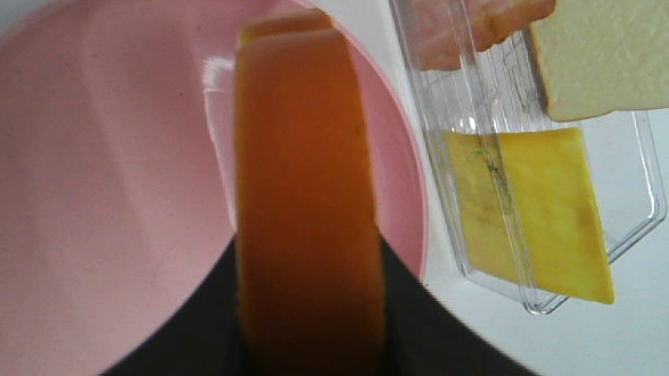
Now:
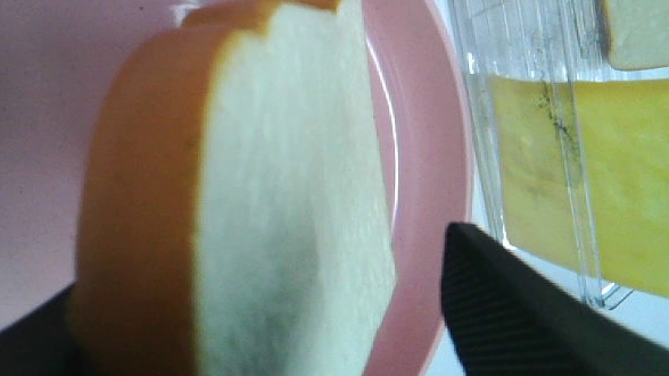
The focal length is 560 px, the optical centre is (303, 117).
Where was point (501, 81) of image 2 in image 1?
[449, 134]
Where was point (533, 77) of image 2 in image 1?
[472, 130]
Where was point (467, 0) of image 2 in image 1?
[421, 73]
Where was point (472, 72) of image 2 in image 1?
[428, 128]
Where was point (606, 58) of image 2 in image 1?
[546, 112]
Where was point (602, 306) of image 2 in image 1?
[540, 311]
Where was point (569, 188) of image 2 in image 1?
[504, 215]
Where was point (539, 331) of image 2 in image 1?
on the gripper
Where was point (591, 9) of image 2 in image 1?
[528, 74]
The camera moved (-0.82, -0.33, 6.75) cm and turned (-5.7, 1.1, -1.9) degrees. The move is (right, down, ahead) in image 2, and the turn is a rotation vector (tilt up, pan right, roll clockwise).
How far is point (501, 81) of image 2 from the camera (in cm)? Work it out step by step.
Match in image 1: (449, 134)
Lens distortion: small
With the camera's turn undone = (449, 134) rotated by (5.7, -1.1, 1.9) degrees = (438, 83)
Parallax in x = 438 - 501 = -63 px
Pixels from centre = 438 - 303 = 135 px
Depth = (focal length · move right - pixels from centre · move ahead) / parallax = (560 · (-0.82) - 135 · 6.75) / (-63) = (-459.2 - 911.25) / (-63) = -1370.45 / (-63) = 21.8 cm
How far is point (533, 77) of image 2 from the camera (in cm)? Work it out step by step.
Match in image 1: (472, 130)
Lens distortion: small
With the camera's turn undone = (472, 130) rotated by (5.7, -1.1, 1.9) degrees = (461, 80)
Parallax in x = 461 - 533 = -72 px
Pixels from centre = 461 - 303 = 158 px
Depth = (focal length · move right - pixels from centre · move ahead) / parallax = (560 · (-0.82) - 158 · 6.75) / (-72) = (-459.2 - 1066.5) / (-72) = -1525.7 / (-72) = 21.2 cm
